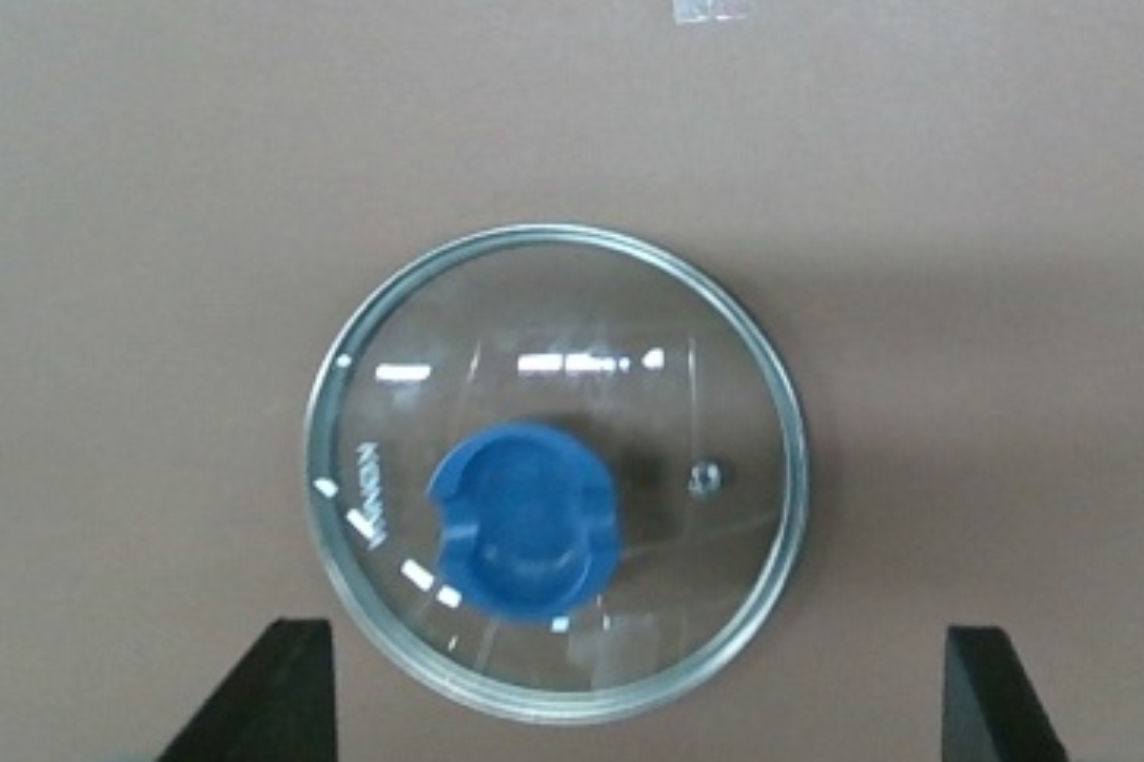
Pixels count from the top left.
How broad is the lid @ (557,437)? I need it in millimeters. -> 170 millimetres.
